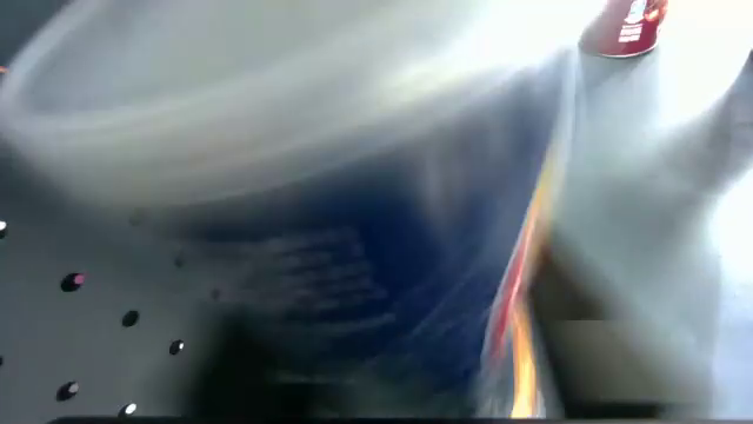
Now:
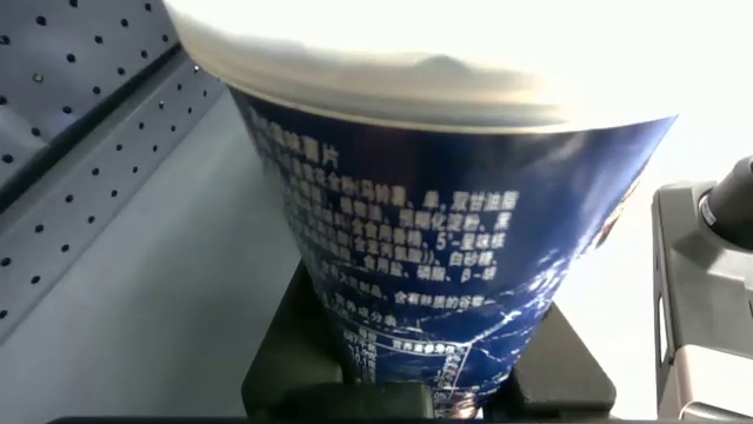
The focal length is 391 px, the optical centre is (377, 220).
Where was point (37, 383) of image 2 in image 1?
out of view
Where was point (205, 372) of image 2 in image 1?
out of view
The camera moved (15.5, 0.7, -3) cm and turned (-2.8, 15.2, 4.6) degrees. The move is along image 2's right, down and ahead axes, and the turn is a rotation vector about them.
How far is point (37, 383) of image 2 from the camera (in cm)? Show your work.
Match in image 1: out of view, so can't triangulate
Estimated depth ≈ 22.5 cm
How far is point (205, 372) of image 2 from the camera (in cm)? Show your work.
Match in image 1: out of view, so can't triangulate
Estimated depth ≈ 22.7 cm
